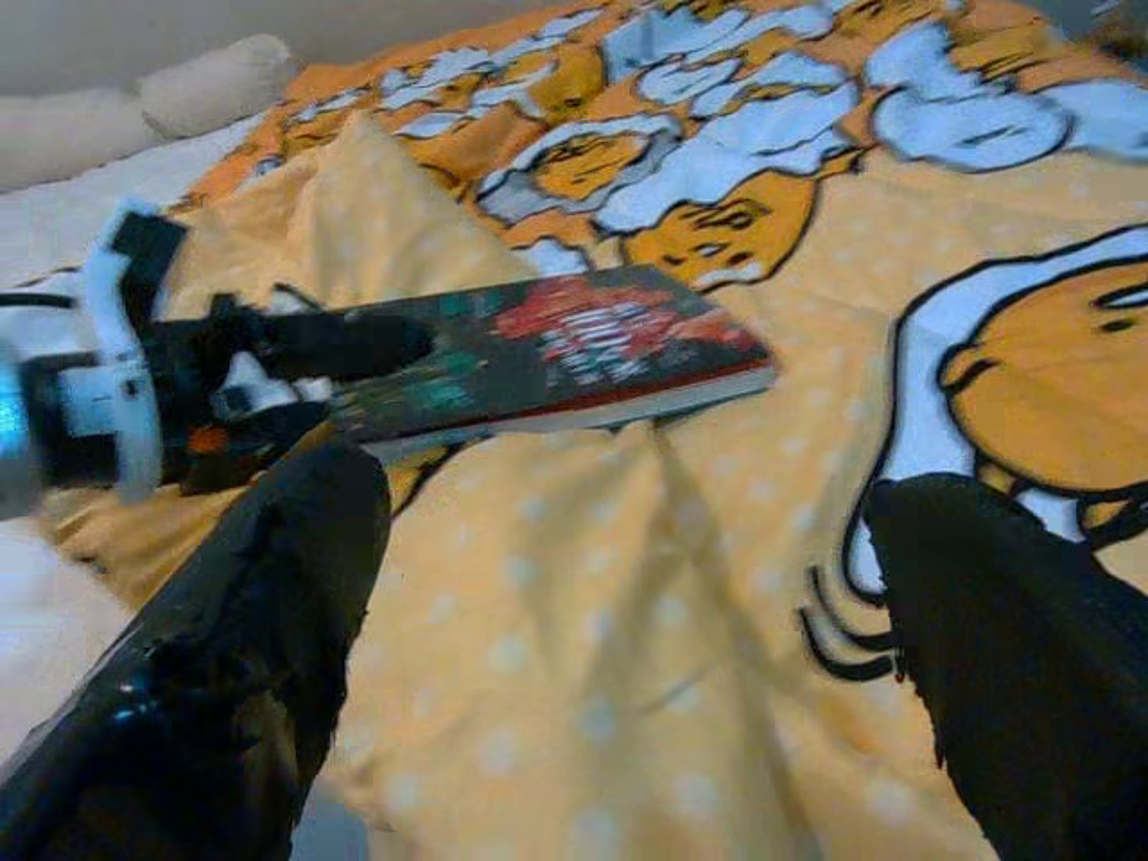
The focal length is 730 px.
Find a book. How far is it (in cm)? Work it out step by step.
Position in the image: (607, 348)
Endpoints: (336, 387), (743, 327)
Size in the image = sqrt((743 - 336)**2 + (387 - 327)**2) = 411 px
True size ~ 19.3 cm
Depth = focal length * true size / size in the image = 730 * 19.3 / 411 = 34.3 cm
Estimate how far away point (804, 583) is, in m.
0.26
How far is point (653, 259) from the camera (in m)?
0.46
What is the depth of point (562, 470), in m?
0.29
